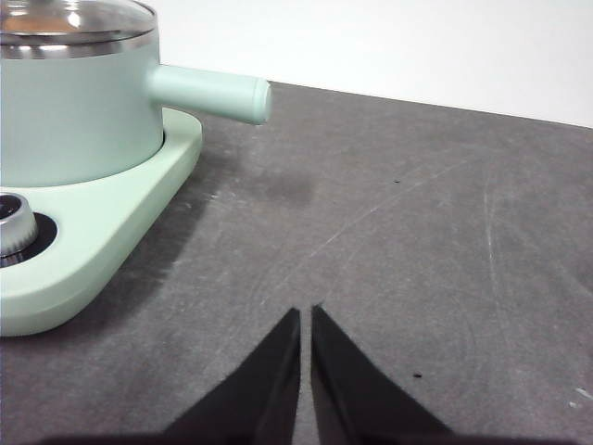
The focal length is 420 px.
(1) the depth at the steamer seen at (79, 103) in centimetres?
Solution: 25.0 cm
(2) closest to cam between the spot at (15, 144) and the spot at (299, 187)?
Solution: the spot at (15, 144)
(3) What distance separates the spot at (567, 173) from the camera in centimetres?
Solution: 51.8 cm
